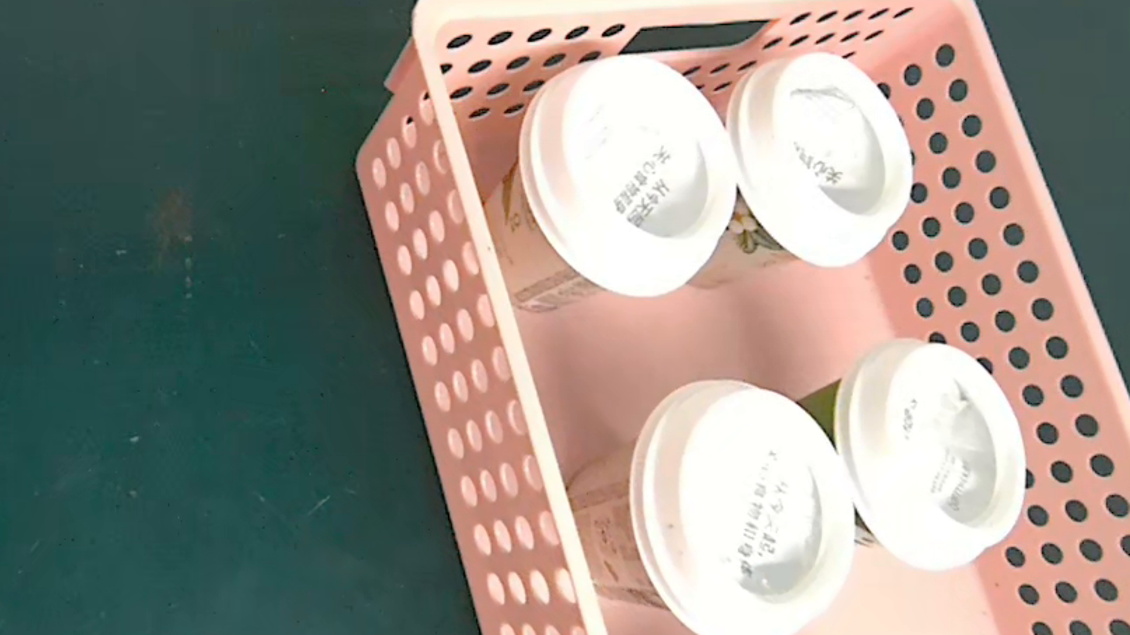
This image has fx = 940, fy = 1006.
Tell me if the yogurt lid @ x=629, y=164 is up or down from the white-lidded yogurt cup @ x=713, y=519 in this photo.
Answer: Up.
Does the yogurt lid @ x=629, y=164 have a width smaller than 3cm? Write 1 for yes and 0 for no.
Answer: 0
